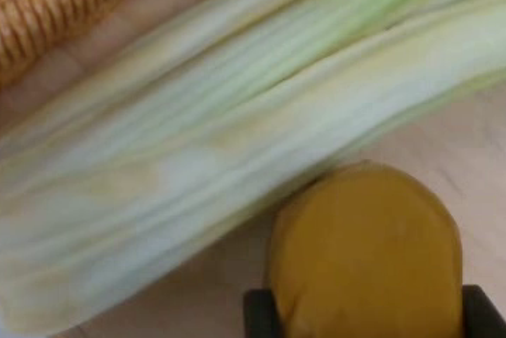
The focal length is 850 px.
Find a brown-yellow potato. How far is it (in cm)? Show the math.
Location: (367, 309)
Edges: (280, 320), (462, 311)
Size in pixels = √((462 - 280)² + (320 - 311)²) = 182 px
Real size ≈ 3.8 cm
Distance from the camera = focal length × real size / size in pixels = 850 × 3.8 / 182 = 17.7 cm
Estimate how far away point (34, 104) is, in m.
0.247
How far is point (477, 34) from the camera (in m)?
0.216
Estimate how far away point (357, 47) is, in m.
0.211
